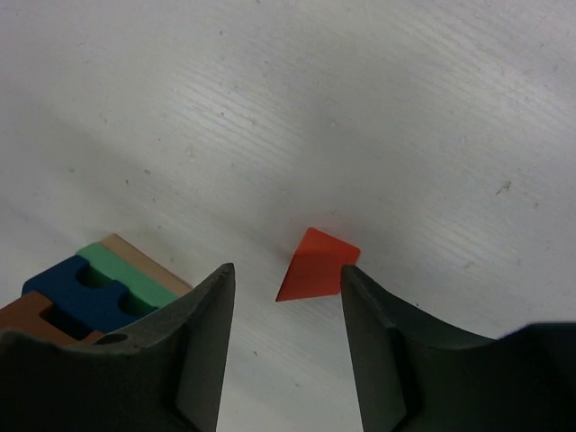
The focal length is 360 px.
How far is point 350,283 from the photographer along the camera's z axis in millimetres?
125

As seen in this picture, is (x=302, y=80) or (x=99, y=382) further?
(x=302, y=80)

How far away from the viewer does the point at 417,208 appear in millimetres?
155

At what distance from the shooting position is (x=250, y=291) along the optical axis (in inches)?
7.70

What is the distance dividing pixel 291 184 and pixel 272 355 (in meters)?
0.10

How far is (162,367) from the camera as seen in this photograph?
62mm

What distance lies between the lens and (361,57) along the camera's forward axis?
14.0 centimetres

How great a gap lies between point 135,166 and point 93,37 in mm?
64

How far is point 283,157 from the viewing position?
164 millimetres

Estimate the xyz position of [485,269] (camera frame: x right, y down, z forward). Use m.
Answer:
(0.085, 0.021, 0.156)

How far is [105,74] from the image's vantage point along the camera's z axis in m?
0.17

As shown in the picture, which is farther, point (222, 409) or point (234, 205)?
point (222, 409)

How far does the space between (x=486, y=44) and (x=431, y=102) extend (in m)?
0.03

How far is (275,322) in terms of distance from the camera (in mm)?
198

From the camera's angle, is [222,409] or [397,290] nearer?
[397,290]

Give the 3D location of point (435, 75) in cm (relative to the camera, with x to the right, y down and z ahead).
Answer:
(5.4, -5.6, 13.5)

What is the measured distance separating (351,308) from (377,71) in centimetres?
9.2
